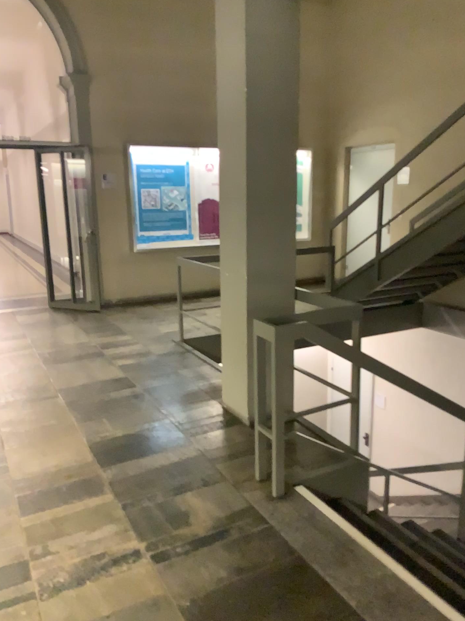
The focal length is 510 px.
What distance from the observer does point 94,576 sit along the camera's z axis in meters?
2.11

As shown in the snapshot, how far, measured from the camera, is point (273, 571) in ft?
6.95

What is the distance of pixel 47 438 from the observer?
10.8 feet

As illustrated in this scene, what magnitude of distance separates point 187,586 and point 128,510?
60 cm

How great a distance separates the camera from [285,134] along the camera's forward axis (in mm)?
3158

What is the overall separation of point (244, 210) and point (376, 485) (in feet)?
6.85

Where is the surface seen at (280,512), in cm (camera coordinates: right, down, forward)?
(24, 98, 251)

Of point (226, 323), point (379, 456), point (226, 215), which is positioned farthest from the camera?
point (379, 456)

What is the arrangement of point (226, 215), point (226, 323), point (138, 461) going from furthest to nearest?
point (226, 323)
point (226, 215)
point (138, 461)

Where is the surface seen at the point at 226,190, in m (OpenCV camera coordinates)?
(-0.03, -0.75, 3.20)

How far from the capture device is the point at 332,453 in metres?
2.85

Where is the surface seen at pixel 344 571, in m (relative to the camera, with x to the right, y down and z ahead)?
(0.46, 1.06, 2.11)

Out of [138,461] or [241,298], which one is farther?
[241,298]

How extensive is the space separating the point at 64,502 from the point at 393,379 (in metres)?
1.86

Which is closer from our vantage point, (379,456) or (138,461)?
(138,461)

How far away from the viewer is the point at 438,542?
9.24 feet

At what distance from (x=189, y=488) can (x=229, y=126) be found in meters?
2.08

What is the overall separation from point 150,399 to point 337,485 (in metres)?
1.59

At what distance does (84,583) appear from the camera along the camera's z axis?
2.07 meters

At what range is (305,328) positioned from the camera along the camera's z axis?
2.64 metres

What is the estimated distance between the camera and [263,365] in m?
2.79

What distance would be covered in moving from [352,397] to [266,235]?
1.13 metres
